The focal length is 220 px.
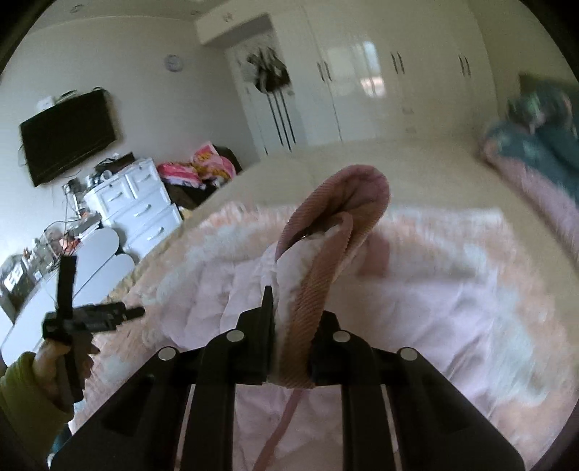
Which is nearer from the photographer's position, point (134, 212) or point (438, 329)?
point (438, 329)

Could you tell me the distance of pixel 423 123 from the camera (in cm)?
181.9

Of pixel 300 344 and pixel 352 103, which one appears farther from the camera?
pixel 352 103

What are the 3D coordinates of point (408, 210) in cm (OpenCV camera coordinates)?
(32.7, -7.4, 53.9)

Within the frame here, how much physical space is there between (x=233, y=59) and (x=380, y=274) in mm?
3589

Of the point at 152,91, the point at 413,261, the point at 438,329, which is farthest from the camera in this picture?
the point at 152,91

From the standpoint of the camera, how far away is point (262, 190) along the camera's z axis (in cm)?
96.8

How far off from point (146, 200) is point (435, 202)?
166.0cm

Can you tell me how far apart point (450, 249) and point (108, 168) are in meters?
1.823

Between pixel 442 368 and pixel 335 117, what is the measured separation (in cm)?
250.8

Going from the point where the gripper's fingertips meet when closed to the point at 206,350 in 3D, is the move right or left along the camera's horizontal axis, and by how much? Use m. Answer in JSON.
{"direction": "left", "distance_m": 0.030}

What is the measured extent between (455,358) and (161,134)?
2.396 m

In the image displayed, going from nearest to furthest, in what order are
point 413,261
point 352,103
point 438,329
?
point 438,329 < point 413,261 < point 352,103

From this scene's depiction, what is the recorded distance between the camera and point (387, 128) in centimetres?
203.1

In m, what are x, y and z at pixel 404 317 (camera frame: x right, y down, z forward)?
(0.152, 0.104, 0.247)

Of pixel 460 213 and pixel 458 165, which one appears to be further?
pixel 458 165

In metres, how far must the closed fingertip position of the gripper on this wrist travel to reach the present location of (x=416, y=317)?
0.212

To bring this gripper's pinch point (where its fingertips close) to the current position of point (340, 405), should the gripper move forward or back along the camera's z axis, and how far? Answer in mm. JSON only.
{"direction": "forward", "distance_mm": 72}

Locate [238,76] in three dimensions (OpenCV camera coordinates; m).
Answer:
(-0.741, -2.412, 2.636)

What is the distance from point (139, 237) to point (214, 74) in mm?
2426

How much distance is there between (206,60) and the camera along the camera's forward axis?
209.1cm

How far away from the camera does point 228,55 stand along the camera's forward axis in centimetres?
243.0

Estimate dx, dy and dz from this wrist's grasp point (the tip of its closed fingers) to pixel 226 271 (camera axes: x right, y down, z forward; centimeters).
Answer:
(-13.6, 3.8, 34.5)

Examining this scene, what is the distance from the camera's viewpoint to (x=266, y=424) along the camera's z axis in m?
0.199

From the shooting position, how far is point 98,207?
101.7 centimetres

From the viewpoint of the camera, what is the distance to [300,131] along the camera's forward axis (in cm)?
292.0

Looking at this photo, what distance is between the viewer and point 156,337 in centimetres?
37.9
